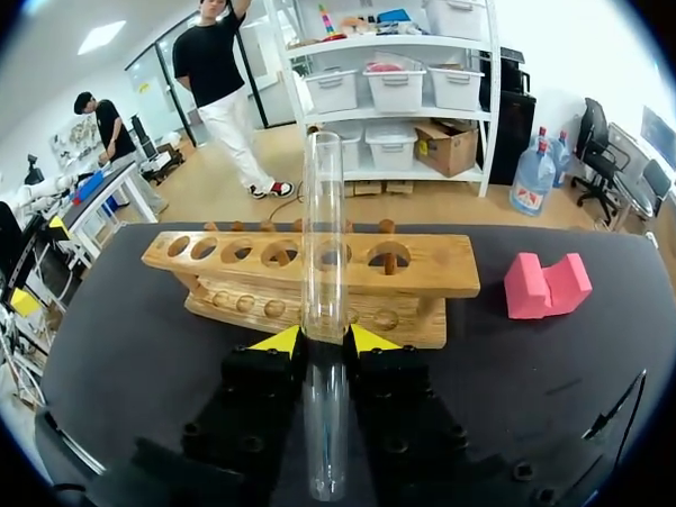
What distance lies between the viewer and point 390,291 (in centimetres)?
10.7

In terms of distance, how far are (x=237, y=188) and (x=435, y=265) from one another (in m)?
2.19

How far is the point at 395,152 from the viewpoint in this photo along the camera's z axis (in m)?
1.28

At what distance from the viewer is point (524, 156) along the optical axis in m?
1.03

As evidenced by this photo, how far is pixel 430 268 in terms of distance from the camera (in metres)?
0.11

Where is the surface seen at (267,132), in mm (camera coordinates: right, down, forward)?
(-995, -1707, 2932)

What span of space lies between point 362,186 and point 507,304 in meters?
1.46

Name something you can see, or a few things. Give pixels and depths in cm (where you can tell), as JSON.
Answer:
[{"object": "wooden rack", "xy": [414, 272], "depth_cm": 10.7}, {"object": "pink notched block", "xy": [546, 287]}, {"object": "clear glass test tube", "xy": [322, 262]}]

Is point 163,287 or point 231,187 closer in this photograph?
point 163,287

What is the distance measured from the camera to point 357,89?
1.07m

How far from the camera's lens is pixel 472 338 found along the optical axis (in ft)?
0.51

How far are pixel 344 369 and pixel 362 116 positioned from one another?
1.31 m

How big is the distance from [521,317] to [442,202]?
138.3 centimetres

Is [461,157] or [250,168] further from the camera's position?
[250,168]

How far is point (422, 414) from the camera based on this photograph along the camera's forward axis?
0.06 meters

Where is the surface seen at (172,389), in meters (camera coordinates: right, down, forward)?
(-0.151, 0.130, 0.154)

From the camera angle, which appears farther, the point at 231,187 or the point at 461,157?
the point at 231,187

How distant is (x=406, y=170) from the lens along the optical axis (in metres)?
1.37
